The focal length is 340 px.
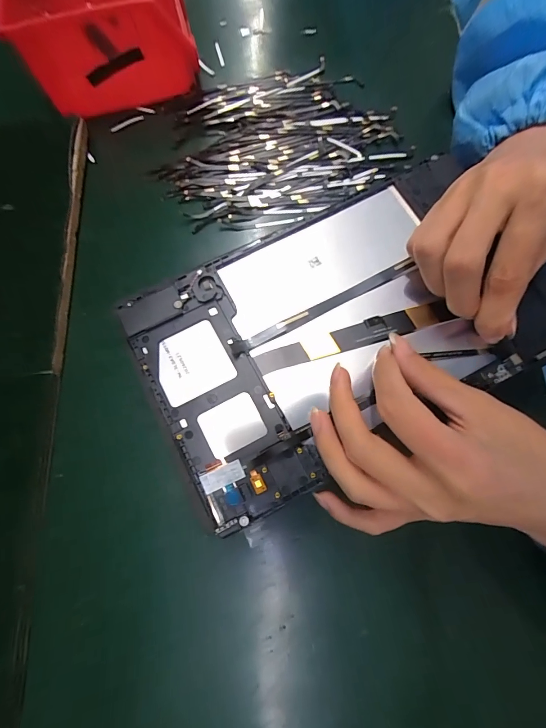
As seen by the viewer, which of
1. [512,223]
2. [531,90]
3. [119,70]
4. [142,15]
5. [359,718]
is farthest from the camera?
[359,718]

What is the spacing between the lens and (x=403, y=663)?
428 mm

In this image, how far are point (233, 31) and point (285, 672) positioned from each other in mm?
774

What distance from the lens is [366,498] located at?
158mm

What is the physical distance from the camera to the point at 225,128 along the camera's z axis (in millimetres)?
334

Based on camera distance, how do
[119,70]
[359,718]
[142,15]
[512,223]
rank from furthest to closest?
[359,718]
[119,70]
[142,15]
[512,223]

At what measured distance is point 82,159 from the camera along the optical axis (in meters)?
0.320

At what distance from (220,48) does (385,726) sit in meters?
0.770

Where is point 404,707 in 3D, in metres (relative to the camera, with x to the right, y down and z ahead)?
(0.165, 0.434, 0.385)

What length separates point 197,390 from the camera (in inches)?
7.72

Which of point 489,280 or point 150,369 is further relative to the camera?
point 150,369

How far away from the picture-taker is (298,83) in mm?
345

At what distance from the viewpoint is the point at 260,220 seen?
0.300 meters

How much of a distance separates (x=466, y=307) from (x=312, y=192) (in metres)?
0.179

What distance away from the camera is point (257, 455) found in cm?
18.1

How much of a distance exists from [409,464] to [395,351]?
5.8cm

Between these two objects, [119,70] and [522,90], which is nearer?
[522,90]

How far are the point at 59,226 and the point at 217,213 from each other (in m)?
0.266

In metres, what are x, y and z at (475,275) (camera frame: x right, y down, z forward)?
(0.097, -0.041, 0.170)

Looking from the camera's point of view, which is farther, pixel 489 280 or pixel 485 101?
pixel 485 101

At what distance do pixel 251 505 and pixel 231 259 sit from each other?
14.8 centimetres

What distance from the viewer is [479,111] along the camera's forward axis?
228 mm

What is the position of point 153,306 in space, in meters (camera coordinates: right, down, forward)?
(-0.072, -0.032, 0.212)
